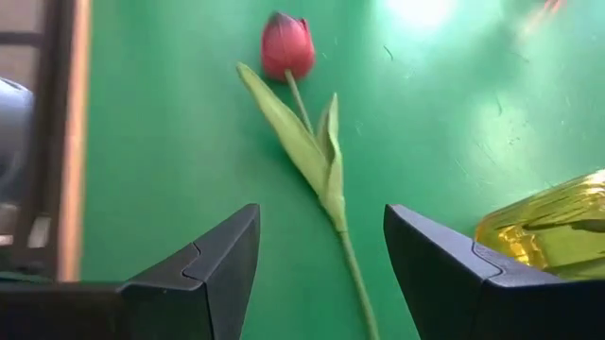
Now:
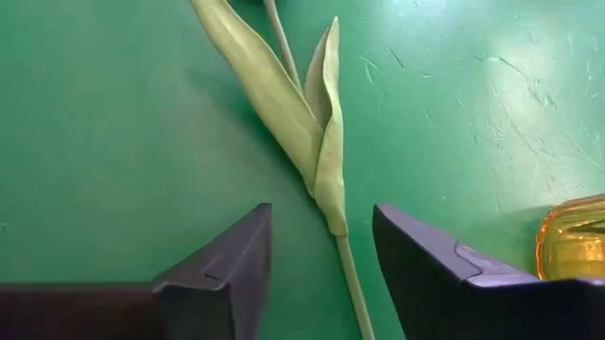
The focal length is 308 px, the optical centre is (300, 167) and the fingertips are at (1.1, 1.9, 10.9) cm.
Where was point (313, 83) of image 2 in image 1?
[322, 135]
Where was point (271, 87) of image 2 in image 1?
[296, 138]
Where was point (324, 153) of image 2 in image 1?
[331, 179]
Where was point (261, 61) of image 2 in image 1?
[289, 123]
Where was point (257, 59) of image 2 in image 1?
[287, 122]
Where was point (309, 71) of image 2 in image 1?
[319, 127]
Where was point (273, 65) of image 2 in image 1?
[297, 125]
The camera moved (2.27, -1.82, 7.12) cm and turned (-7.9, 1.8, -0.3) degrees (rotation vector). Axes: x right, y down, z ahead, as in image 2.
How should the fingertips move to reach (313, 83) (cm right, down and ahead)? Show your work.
In image 1: (322, 135)
Lens distortion: small
With the camera's turn undone = (322, 135) rotated by (7.9, -1.8, 0.3) degrees = (313, 91)
Parallax in y = 91 - 83 = 8 px, too small to triangulate
Depth: about 11.8 cm
Right of the camera = (x - centre x) * depth / focal length = (313 - 300) * 11.8 / 308 = 0.5 cm
Down from the camera = (y - centre y) * depth / focal length = (83 - 167) * 11.8 / 308 = -3.2 cm
From the fingertips = (right, down, depth) - fingertips = (0.5, -3.2, 11.8) - (1.1, 1.9, 10.9) = (-0.6, -5.1, 0.9) cm
Is that point where the fingertips would close? no
